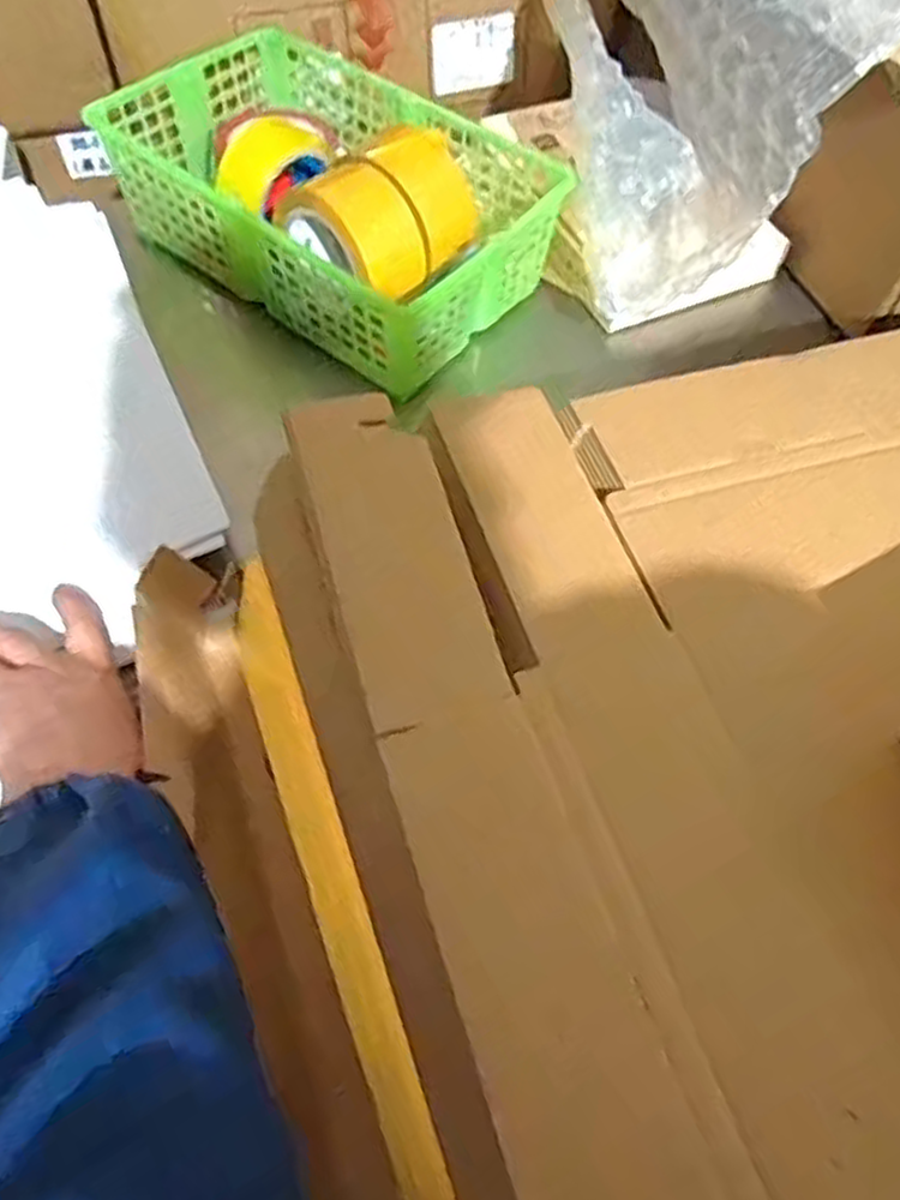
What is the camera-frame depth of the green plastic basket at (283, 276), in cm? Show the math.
Opposite edges: (151, 73), (517, 305)
Physical size across the line of sight ~ 35.0 cm
Apparent size = sqrt((517 - 151)**2 + (305 - 73)**2) = 433 px
Focal length ~ 860 px
Depth = focal length * physical size / apparent size = 860 * 35.0 / 433 = 69.5 cm
